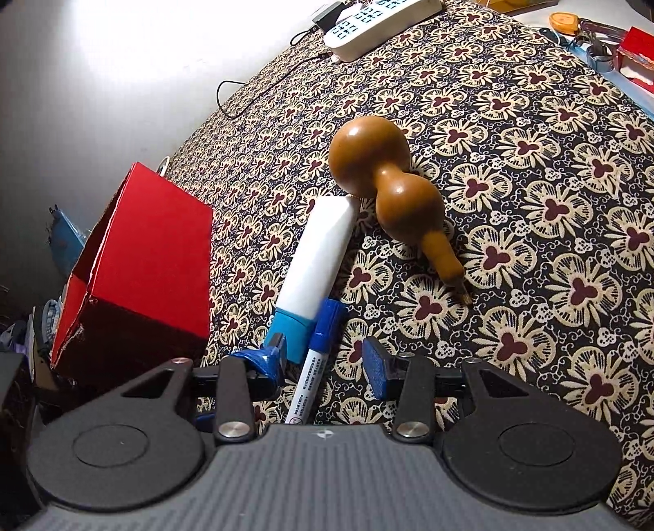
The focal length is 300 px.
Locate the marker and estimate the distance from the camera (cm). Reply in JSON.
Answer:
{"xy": [316, 360], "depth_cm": 18.1}

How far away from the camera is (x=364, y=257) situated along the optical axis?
0.20 metres

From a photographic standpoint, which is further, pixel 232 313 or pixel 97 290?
pixel 232 313

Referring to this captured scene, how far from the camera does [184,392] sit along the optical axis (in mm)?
70

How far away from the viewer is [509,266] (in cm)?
14.3

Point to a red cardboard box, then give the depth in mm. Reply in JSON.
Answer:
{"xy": [143, 266], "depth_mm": 248}

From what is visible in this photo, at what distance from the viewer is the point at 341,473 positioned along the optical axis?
4.5 cm

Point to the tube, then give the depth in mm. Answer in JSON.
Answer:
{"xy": [314, 261], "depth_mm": 203}

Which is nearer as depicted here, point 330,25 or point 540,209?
point 540,209

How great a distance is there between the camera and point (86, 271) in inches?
15.76

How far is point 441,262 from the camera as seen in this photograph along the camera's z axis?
5.95 inches

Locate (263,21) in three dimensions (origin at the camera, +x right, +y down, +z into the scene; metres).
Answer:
(-0.128, -0.500, 0.464)

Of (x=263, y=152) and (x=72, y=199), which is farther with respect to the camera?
(x=72, y=199)

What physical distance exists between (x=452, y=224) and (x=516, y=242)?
4.2cm

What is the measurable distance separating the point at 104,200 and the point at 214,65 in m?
0.56

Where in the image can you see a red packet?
(635, 53)

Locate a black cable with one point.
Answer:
[258, 97]

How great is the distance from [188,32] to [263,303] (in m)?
0.61

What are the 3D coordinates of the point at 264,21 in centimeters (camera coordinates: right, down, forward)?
(-12.7, -50.0, 46.5)

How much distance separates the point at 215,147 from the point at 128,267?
0.33 metres

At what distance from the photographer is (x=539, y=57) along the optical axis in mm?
165

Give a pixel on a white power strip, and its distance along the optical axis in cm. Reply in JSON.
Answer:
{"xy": [379, 20], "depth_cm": 28.0}

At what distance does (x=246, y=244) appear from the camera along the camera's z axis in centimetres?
30.0
